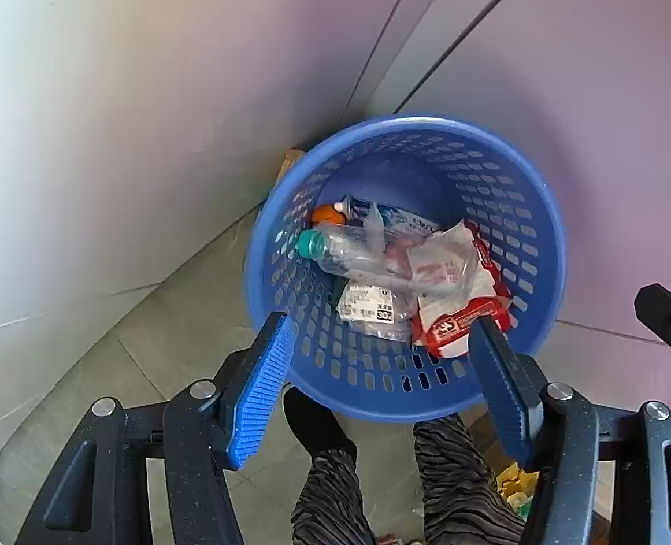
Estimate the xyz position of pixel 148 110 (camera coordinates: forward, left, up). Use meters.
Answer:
(0.165, 0.108, 0.086)

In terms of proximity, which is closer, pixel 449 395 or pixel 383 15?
pixel 383 15

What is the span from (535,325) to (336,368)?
0.598 feet

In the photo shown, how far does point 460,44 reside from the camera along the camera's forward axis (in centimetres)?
25.5

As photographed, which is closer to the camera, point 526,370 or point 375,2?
point 526,370

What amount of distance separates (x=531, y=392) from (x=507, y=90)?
0.278 metres

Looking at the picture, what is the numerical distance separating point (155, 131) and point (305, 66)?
12.9 cm

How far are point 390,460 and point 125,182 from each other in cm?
91.2

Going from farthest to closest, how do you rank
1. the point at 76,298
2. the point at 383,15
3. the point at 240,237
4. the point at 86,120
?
the point at 240,237
the point at 76,298
the point at 383,15
the point at 86,120

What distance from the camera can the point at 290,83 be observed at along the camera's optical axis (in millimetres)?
262

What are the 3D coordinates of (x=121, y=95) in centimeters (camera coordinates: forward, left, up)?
(13.6, 10.9, 8.1)

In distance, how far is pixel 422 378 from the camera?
0.337 metres

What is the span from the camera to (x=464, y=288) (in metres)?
0.332

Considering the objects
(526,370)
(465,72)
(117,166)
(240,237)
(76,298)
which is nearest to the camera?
(526,370)

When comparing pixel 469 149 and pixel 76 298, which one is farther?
pixel 76 298

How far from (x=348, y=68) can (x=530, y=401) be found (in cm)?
33.1

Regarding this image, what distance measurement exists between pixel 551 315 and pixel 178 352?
0.757 metres

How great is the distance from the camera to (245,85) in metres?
0.218

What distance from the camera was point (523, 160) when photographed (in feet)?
0.733

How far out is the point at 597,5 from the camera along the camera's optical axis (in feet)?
0.406

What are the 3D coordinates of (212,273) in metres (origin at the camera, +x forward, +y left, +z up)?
(0.758, 0.271, -0.007)

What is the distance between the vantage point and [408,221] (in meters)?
0.419

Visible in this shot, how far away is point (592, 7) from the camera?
0.420ft
